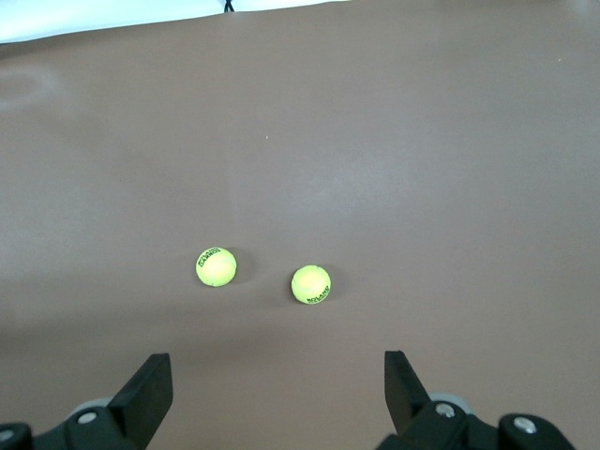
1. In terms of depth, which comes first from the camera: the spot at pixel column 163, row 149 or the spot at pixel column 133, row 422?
the spot at pixel column 133, row 422
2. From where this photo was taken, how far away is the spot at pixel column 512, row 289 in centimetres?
about 67.6 cm
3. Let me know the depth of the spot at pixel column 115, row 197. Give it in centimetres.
about 66.5 cm
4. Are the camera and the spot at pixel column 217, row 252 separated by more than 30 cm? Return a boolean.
true
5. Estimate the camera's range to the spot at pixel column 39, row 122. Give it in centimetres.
about 66.3 cm
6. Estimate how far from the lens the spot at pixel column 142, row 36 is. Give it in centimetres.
about 67.1 cm
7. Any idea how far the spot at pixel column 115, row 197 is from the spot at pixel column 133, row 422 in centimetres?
about 63.0 cm
